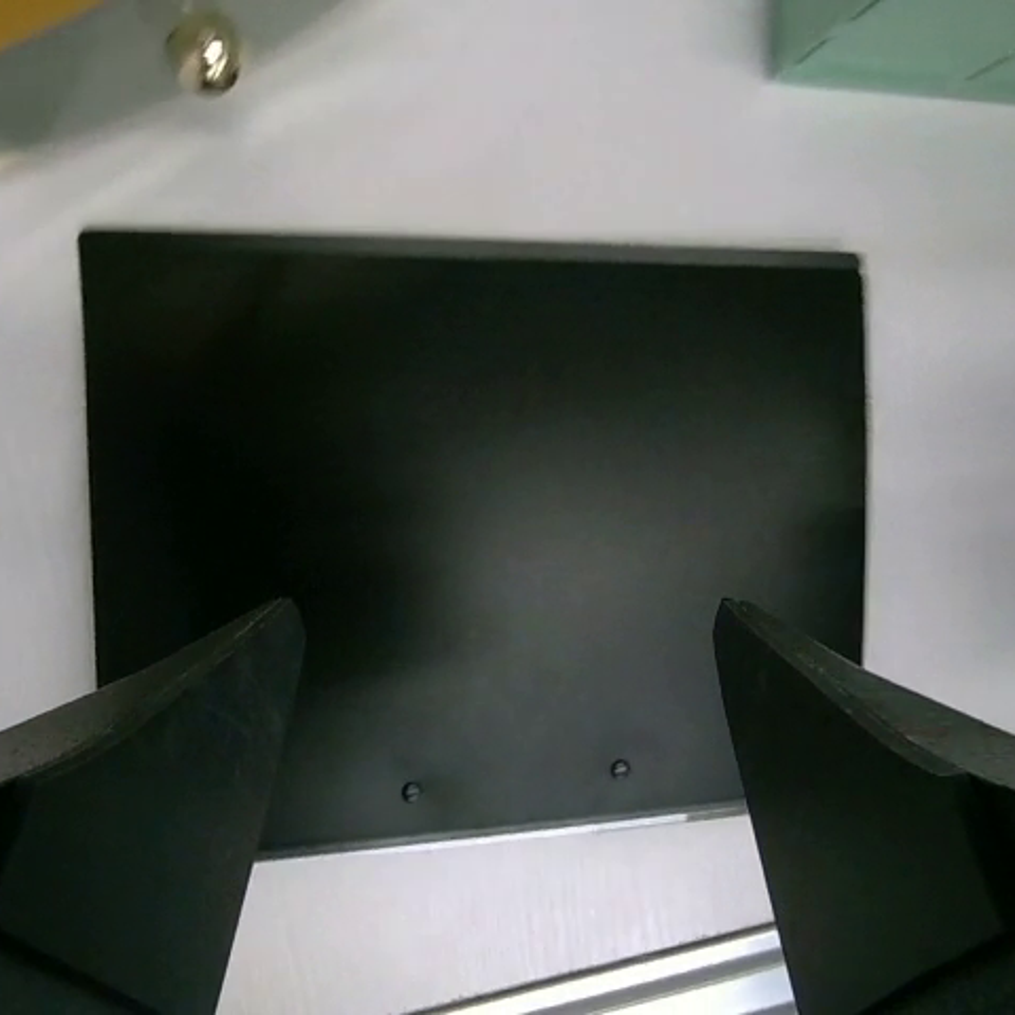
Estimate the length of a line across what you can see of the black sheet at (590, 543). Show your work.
Actual size ≈ 31.7 cm
Edges: (94, 543), (863, 543)
Size in the image = 863 - 94 = 769 px
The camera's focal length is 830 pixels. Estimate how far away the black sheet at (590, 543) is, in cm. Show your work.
Distance = focal length * actual size / size in the image = 830 * 31.7 / 769 = 34.2 cm
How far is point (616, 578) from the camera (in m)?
0.345
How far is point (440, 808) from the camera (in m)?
0.340
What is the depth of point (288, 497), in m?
0.318
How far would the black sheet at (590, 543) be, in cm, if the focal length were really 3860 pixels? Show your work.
Distance = focal length * actual size / size in the image = 3860 * 31.7 / 769 = 159.1 cm
